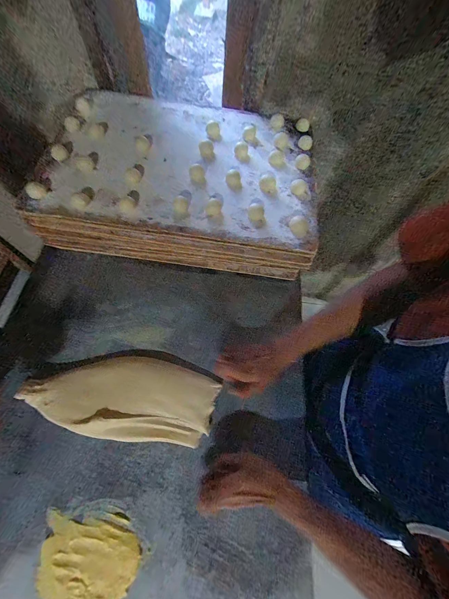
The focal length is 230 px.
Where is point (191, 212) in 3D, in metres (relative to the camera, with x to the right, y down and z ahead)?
(-0.070, -0.179, 0.472)

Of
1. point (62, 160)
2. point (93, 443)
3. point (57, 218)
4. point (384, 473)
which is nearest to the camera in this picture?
point (384, 473)

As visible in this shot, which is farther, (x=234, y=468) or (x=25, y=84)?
(x=25, y=84)

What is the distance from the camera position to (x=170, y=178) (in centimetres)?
50.2

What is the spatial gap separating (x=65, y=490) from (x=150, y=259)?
17.75 inches

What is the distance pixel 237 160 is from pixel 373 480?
65.3cm

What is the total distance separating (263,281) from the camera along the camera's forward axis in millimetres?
552

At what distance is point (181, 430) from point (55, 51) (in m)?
0.955

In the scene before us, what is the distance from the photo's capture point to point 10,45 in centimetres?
59.3

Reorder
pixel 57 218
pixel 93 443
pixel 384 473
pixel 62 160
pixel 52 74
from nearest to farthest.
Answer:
1. pixel 384 473
2. pixel 93 443
3. pixel 57 218
4. pixel 62 160
5. pixel 52 74

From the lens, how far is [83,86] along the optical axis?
2.088 ft

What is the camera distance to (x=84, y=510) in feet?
1.171

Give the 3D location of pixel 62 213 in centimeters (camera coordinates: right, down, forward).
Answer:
(-32.2, -17.1, 44.8)

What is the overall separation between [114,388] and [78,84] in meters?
0.812

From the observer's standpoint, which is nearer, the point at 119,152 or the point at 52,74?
the point at 119,152

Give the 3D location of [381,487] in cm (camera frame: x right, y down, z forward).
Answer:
(22.5, 27.0, 33.3)

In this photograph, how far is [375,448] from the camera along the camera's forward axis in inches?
14.11

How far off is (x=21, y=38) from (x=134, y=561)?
3.759 ft

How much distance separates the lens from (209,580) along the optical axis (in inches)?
13.24

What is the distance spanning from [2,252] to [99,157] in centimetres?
30.9

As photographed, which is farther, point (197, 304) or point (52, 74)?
point (52, 74)

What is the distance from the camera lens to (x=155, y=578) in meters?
0.331

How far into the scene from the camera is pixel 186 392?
0.428m
